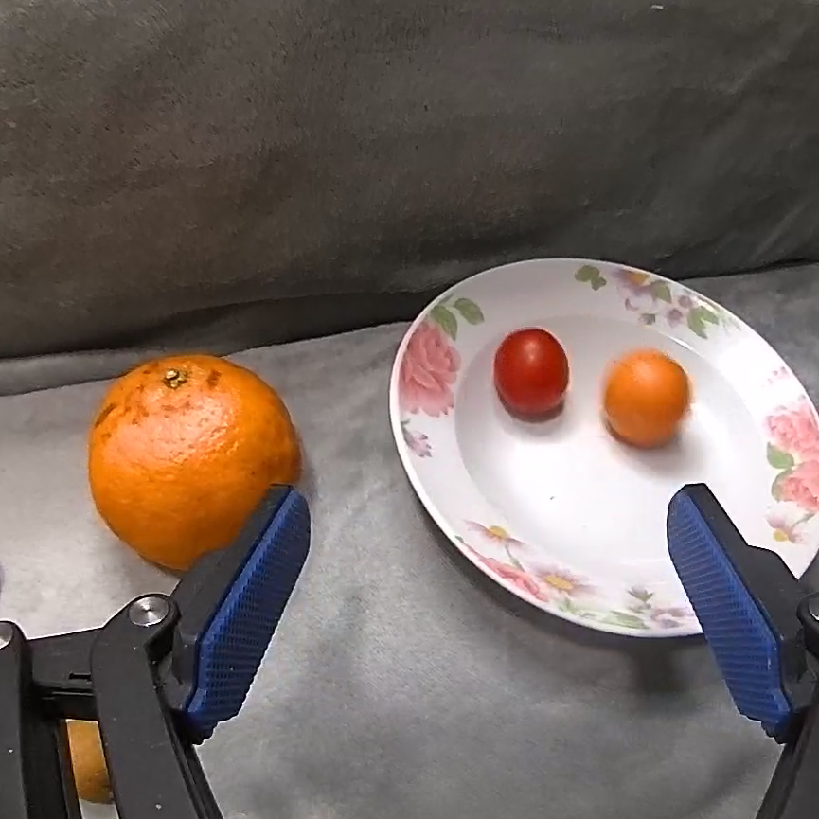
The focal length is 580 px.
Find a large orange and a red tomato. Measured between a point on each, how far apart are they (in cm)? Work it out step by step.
Large orange: pixel (192, 436), depth ~ 14.8 cm
Red tomato: pixel (528, 360), depth ~ 22.1 cm
Gap in the image plane ~ 10.1 cm
Depth gap = 22.1 - 14.8 = 7.3 cm
Distance = sqrt(gap in the image plane**2 + depth gap**2) = sqrt(10.1**2 + 7.3**2) = 12.5 cm
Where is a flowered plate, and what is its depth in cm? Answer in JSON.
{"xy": [560, 509], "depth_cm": 20.8}
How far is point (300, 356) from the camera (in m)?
0.24
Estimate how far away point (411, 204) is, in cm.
22.5
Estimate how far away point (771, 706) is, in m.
0.06
